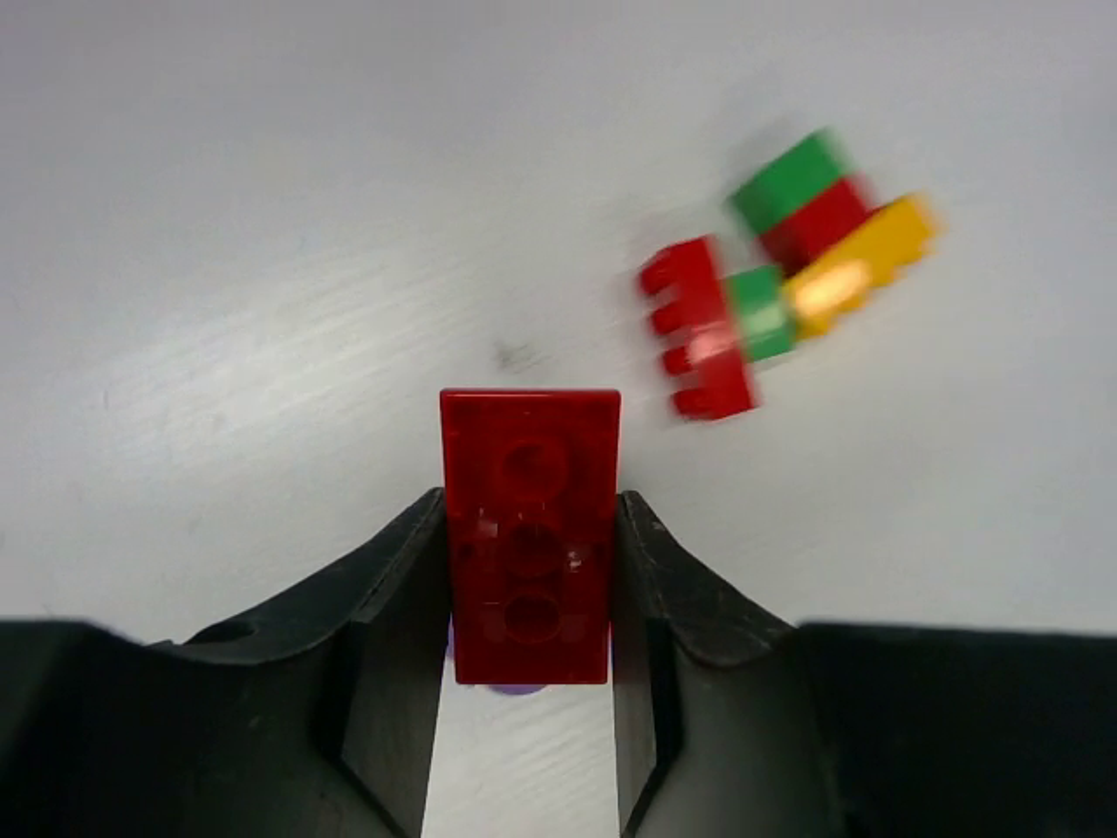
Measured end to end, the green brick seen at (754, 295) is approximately 31 millimetres.
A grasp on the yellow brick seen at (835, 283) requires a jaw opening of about 20 millimetres.
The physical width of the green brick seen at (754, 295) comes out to 18 millimetres.
